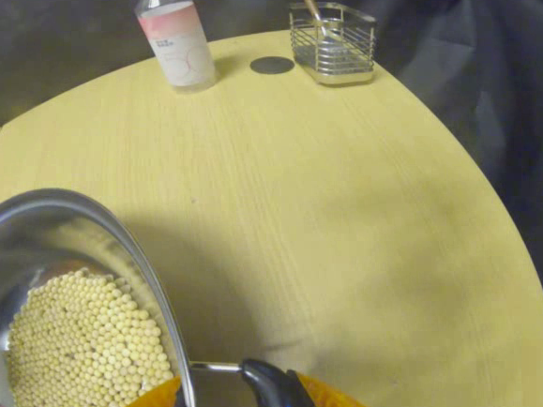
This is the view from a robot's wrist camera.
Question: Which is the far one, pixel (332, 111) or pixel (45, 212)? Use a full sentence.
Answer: Between pixel (332, 111) and pixel (45, 212), the object deeper in the scene is pixel (332, 111).

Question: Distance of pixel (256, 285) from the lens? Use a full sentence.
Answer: The distance between the lens and pixel (256, 285) is 205 millimetres.

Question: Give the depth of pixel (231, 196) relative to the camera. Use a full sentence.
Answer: From the lens, pixel (231, 196) is about 253 millimetres away.

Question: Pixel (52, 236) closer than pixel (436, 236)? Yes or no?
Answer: yes

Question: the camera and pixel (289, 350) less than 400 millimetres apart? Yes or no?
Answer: yes

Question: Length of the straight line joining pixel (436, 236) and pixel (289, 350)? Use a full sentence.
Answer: The segment joining pixel (436, 236) and pixel (289, 350) has a length of 154 millimetres.

